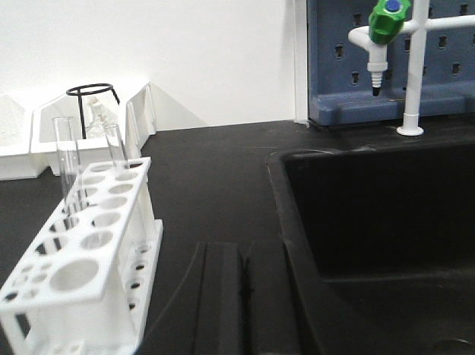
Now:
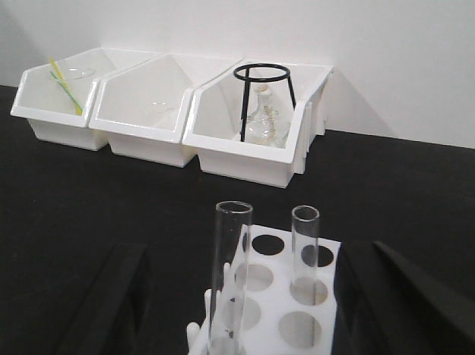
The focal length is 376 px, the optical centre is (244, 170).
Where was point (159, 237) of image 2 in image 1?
[26, 218]
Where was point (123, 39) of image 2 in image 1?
out of view
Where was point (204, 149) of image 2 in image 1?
[52, 152]
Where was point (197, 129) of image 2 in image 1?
[43, 138]
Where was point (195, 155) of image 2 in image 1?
[48, 167]
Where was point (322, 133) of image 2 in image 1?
[153, 132]
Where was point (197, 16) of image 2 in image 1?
[24, 58]
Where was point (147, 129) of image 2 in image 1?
out of view
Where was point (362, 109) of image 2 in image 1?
[179, 110]
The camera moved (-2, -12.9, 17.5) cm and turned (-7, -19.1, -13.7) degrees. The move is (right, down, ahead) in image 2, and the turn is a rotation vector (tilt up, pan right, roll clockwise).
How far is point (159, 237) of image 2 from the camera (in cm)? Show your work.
Match in image 1: (26, 218)
Lens distortion: small
Without the rotation = (26, 218) rotated by (7, 19.1, 13.7) degrees = (171, 136)
Shift in y = 136 - 237 = -101 px
Pixels from centre = 136 - 170 = -34 px
Depth = (focal length * move down - pixels from centre * move ahead) / shift = (376 * (-12.9) - (-34) * 17.5) / (-101) = (-4850.4 - (-595)) / (-101) = -4255.4 / (-101) = 42.1 cm
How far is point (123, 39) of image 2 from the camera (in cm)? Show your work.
Match in image 1: out of view, so can't triangulate
Depth ≈ 75.1 cm
